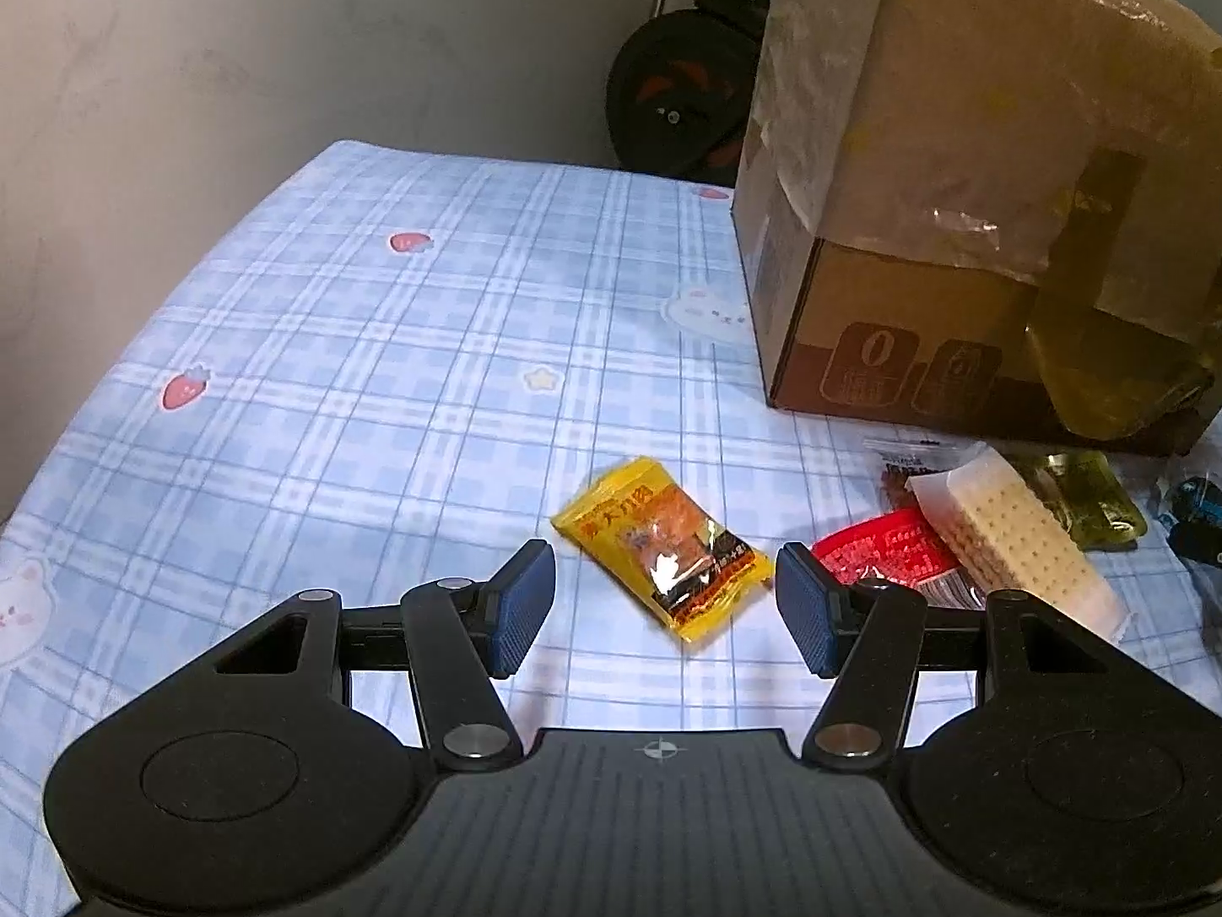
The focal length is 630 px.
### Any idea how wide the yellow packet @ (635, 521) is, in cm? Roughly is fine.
The yellow packet @ (635, 521): about 4 cm.

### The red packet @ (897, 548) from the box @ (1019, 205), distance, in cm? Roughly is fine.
roughly 14 cm

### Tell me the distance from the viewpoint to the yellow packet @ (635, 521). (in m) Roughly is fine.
Estimated at 0.22 m.

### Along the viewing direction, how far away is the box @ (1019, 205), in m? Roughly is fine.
Roughly 0.21 m from the viewpoint.

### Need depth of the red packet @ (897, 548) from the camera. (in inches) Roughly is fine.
9 in or so.

